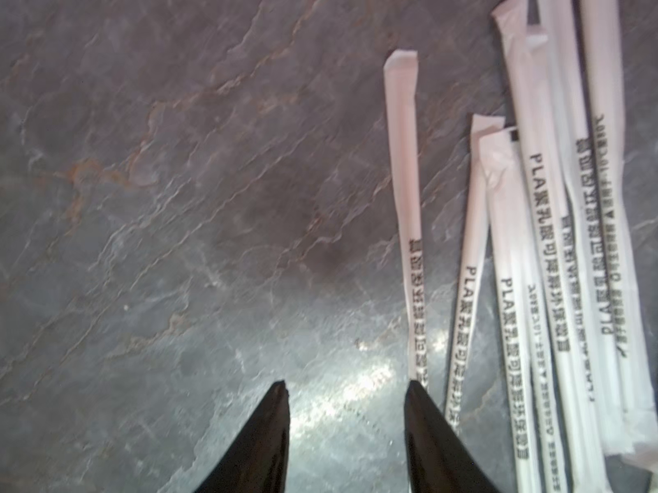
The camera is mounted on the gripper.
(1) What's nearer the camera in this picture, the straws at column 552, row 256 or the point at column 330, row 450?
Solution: the straws at column 552, row 256
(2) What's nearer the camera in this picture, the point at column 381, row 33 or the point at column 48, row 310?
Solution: the point at column 381, row 33
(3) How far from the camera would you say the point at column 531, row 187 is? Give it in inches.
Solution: about 5.0 in
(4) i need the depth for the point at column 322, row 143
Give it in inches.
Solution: about 5.3 in
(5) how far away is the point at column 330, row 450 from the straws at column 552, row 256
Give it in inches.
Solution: about 5.8 in
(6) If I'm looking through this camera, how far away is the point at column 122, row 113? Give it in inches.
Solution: about 5.4 in
